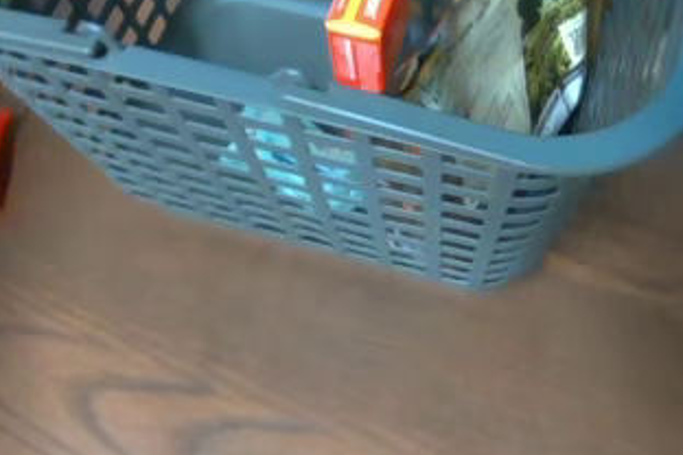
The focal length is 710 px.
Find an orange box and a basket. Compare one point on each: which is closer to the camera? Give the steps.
Orange box: pixel (366, 25), depth ≈ 44.4 cm
Basket: pixel (143, 16), depth ≈ 60.0 cm
Comparison: 44.4 < 60.0
Closer to the camera: orange box
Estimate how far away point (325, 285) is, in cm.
57.1
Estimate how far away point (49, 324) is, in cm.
56.7
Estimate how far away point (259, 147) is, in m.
0.386
